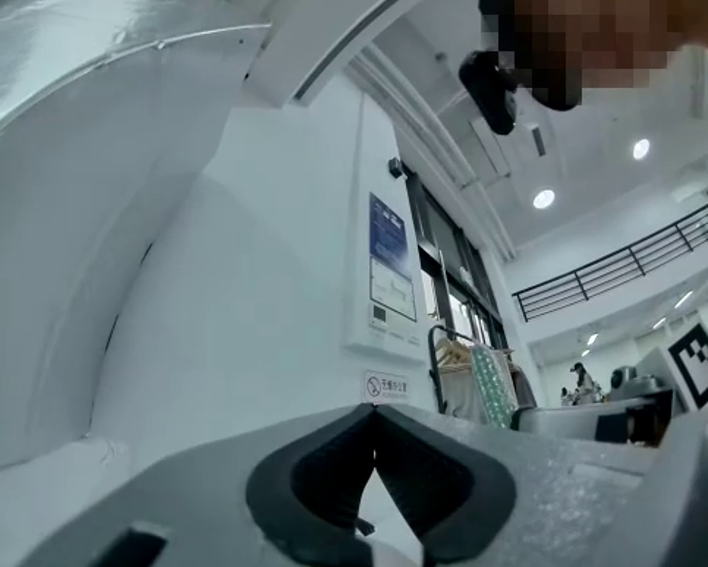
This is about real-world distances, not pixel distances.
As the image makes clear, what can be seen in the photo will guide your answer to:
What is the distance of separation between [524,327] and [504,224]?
8.953ft

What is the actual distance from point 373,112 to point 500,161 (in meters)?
3.350

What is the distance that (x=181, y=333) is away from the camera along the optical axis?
0.386 m

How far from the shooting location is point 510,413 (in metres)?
0.111

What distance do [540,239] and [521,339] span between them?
3.054 meters

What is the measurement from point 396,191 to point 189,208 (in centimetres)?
132.3

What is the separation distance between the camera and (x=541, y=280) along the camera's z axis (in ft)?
14.550

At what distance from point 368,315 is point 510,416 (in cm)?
65.0

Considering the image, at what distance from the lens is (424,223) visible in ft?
9.315

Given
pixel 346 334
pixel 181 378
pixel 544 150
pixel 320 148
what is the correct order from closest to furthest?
pixel 181 378
pixel 346 334
pixel 320 148
pixel 544 150

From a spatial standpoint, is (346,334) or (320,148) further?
(320,148)

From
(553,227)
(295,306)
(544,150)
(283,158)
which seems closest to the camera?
(295,306)

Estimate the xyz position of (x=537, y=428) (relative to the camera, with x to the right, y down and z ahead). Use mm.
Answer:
(113, 90, 95)

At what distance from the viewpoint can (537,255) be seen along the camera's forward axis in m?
4.809

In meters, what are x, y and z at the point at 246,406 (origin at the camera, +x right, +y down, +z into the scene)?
(-0.234, 0.261, 0.416)

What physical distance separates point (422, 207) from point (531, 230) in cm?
439.1

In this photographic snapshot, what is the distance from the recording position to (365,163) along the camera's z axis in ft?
4.386

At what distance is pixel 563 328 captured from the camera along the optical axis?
3.679m

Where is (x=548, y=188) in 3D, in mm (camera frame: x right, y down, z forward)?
(4659, -2410, 4035)

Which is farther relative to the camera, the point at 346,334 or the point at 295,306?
the point at 346,334

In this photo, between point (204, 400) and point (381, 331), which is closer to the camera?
point (204, 400)

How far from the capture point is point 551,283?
166.66 inches

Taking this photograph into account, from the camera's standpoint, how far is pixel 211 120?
0.375 meters
